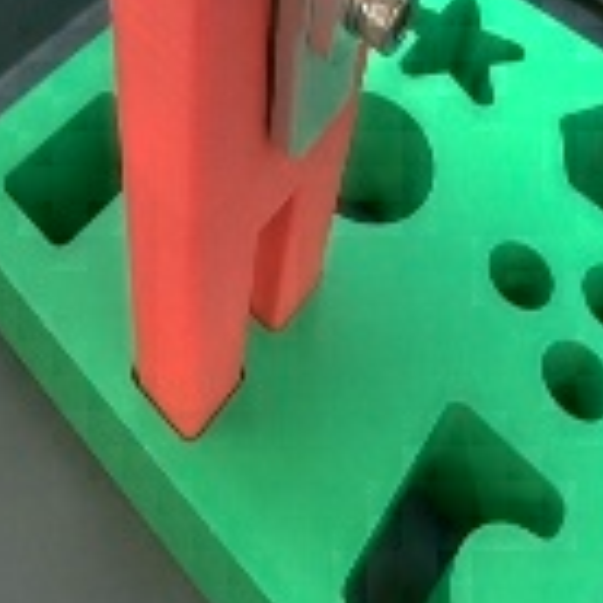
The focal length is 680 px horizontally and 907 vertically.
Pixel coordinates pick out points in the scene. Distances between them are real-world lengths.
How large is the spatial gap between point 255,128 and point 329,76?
0.058 ft

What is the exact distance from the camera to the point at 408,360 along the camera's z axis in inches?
8.66

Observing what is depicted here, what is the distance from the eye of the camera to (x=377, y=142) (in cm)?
28.3

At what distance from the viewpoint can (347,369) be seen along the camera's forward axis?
216 millimetres

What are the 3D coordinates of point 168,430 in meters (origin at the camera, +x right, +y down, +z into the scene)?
(-0.039, 0.028, 0.198)

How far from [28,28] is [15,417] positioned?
0.157m

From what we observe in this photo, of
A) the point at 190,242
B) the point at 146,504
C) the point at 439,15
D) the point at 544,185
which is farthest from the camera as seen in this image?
the point at 439,15

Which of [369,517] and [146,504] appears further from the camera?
[146,504]

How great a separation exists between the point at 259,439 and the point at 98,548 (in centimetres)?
7.0

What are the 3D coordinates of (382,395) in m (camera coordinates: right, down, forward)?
(0.024, 0.021, 0.213)

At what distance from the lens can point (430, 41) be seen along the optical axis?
1.007 feet

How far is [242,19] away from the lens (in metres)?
0.113

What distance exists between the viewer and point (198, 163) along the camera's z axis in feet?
0.418

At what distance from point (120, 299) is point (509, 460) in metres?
0.123

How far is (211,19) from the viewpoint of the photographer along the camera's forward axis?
107 millimetres

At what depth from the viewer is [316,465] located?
201mm

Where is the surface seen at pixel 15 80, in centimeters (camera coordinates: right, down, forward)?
(-14.1, -8.1, 31.5)

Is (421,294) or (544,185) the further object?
(544,185)

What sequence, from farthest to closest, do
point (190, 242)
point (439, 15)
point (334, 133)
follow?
point (439, 15), point (334, 133), point (190, 242)

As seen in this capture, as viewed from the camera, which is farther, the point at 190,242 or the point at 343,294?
the point at 343,294

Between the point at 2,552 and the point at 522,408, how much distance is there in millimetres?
170

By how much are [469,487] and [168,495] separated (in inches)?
3.84

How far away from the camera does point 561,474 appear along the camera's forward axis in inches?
8.29
